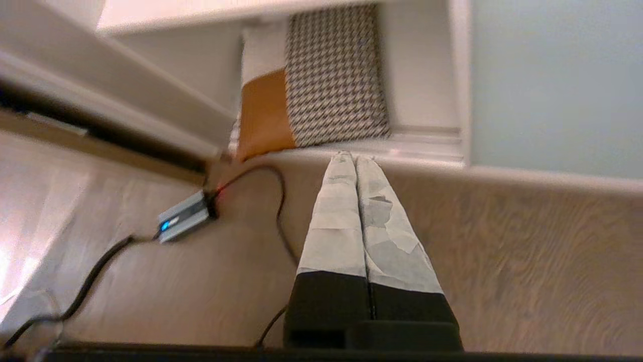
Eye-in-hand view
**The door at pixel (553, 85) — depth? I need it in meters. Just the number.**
0.362

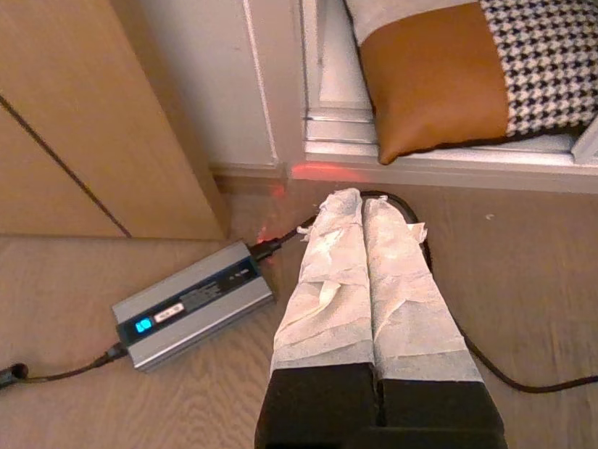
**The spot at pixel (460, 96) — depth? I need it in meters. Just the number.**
0.674

